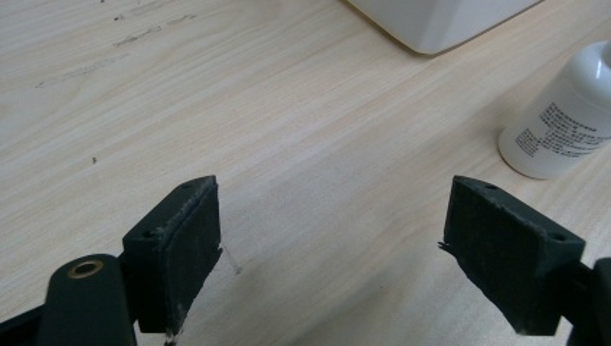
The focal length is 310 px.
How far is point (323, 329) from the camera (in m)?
0.11
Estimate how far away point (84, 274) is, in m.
0.06
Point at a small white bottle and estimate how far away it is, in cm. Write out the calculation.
Pixel: (565, 114)
Endpoints: (544, 89), (604, 145)
Span in pixels = √((604 − 544)² + (145 − 89)²) = 82 px
True span ≈ 3.0 cm
Depth = focal length × true span ÷ span in pixels = 310 × 3.0 ÷ 82 = 11.3 cm
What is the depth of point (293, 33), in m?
0.19
